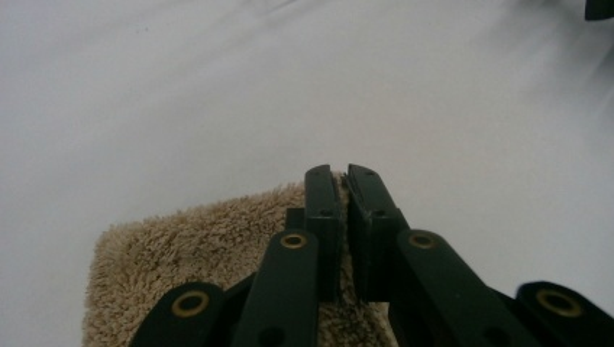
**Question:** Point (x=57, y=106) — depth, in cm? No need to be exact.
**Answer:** 18

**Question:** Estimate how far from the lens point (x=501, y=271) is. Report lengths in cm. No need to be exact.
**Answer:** 17

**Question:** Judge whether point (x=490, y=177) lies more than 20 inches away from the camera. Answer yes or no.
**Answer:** no

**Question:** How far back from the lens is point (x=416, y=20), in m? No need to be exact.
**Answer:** 0.26

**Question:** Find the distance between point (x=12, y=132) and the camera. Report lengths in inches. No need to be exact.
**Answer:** 7

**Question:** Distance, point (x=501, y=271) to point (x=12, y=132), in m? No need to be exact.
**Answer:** 0.28

